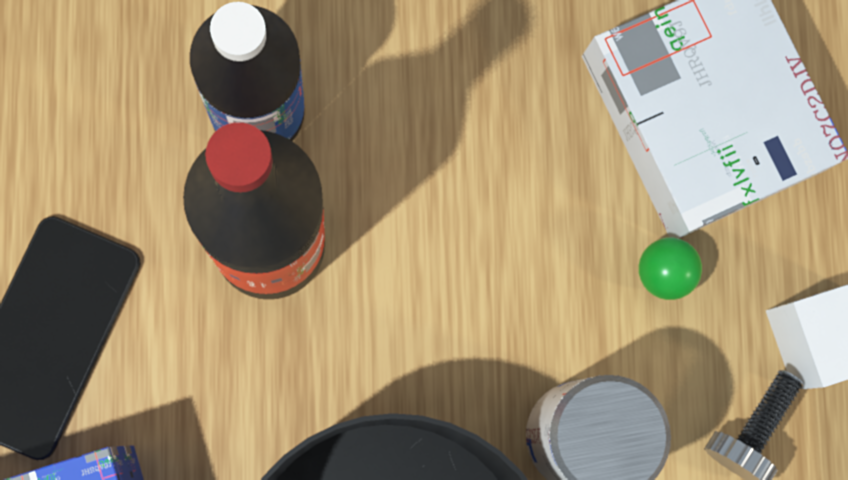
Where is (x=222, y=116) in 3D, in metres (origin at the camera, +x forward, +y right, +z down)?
(0.821, -0.124, -0.076)

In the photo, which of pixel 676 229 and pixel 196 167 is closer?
pixel 196 167

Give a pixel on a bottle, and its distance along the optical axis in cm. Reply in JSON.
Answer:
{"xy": [249, 70], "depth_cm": 76.4}

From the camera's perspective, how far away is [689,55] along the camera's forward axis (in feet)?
2.959

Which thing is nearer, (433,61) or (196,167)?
(196,167)

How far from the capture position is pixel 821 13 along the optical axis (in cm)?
96.5

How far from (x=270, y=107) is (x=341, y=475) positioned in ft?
0.843

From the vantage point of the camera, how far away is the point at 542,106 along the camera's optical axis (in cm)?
94.1

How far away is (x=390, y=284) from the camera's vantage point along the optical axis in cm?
91.6

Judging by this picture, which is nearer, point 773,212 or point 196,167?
point 196,167

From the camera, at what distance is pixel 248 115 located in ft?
2.636

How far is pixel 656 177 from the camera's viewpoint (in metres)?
0.903

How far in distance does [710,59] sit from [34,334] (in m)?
0.490

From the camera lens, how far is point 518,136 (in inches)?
36.89

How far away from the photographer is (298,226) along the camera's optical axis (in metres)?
0.715

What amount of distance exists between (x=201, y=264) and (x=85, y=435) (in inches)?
5.40

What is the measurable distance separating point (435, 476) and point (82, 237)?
0.287 meters

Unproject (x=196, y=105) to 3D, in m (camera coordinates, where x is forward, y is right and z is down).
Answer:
(0.925, -0.158, -0.093)

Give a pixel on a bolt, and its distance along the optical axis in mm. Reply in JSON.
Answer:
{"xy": [756, 432], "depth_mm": 885}
